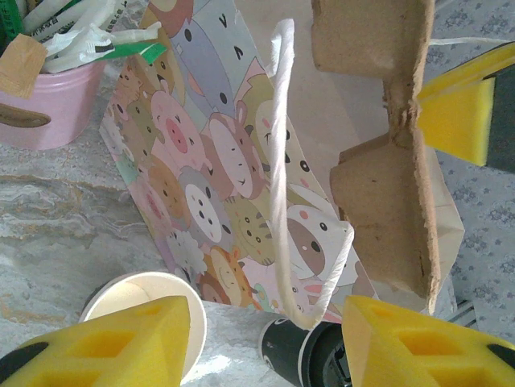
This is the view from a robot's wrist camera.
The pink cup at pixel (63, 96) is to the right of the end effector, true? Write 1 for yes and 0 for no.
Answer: 0
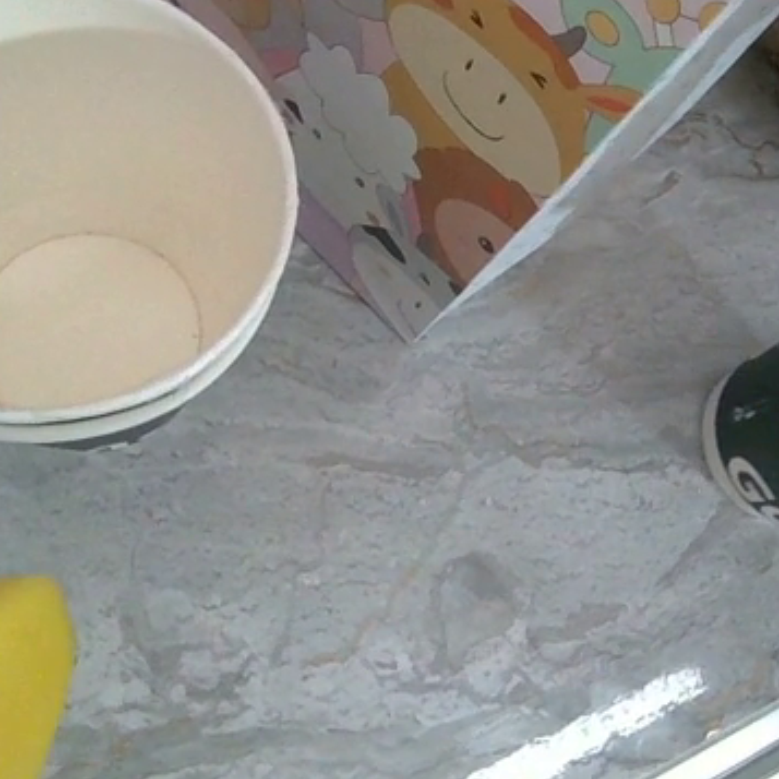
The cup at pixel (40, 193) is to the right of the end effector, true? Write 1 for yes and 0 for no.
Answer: 0
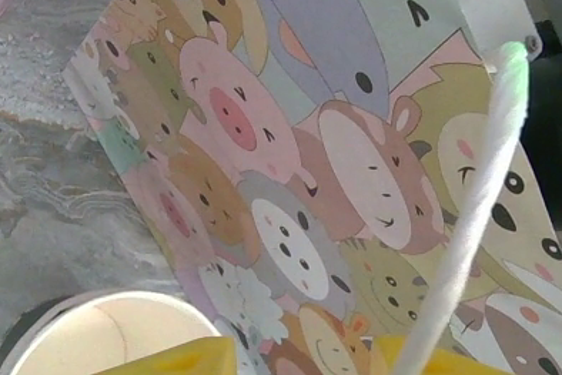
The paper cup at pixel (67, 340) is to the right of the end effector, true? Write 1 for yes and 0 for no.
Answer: 0
